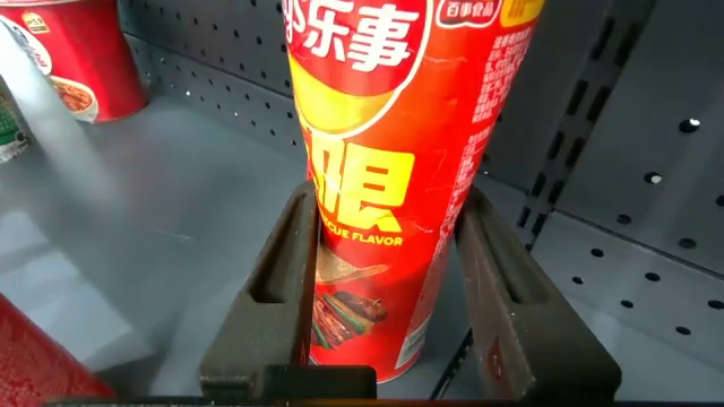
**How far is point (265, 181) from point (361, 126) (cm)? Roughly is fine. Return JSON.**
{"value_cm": 21}

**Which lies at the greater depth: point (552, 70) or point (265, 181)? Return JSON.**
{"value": "point (265, 181)"}

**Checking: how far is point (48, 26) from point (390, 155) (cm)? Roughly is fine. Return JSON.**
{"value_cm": 32}

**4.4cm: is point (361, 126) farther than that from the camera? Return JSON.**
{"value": true}

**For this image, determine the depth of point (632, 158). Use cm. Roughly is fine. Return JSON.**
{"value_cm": 14}

